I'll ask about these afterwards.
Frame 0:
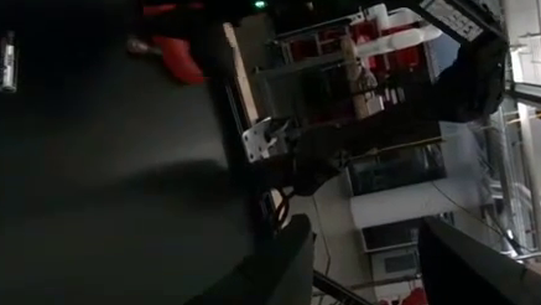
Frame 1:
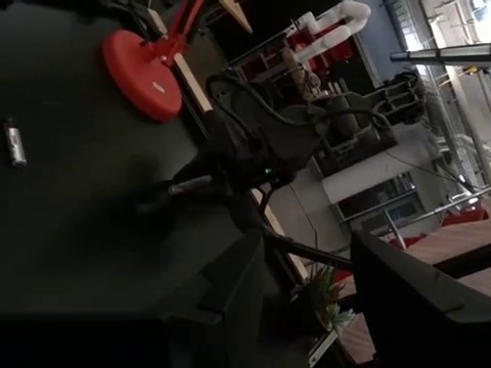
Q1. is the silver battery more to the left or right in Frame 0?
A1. left

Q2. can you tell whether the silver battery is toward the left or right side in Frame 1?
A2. left

